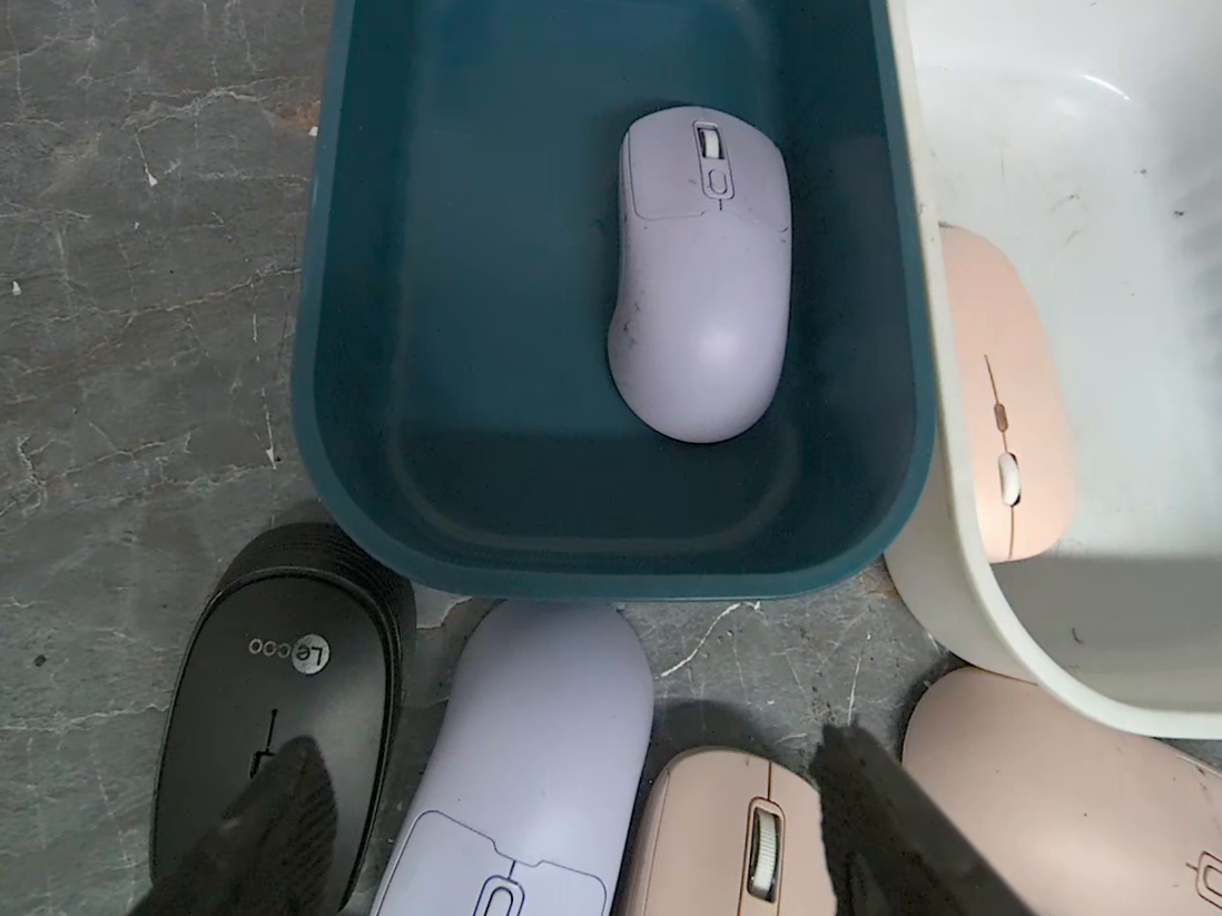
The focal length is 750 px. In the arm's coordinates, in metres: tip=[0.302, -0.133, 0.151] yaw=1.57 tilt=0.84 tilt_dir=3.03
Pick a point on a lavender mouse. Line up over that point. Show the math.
Lavender mouse: at (519, 829)
Spot straight below the gripper: (531, 728)
Error right in the picture ≈ -0.002 m
Error up in the picture ≈ -0.021 m
Picture right, in the arm's axes = (cos(yaw), sin(yaw)) = (cos(1.57), sin(1.57)) = (0.001, 1.000)
Picture up, in the arm's axes = (-sin(yaw), cos(yaw)) = (-1.000, 0.001)
Move = error right × picture right + error up × picture up = -0.002 × (0.001, 1.000) + (-0.021) × (-1.000, 0.001) = (0.021, -0.002) m
New position = tip + move = (0.302, -0.133) + (0.021, -0.002) = (0.323, -0.135) m
Distance to move = √(0.021² + (-0.002)²) = 0.021 m
Lined up before moving (within 0.02 m)? 0.021 ≥ 0.02, so no
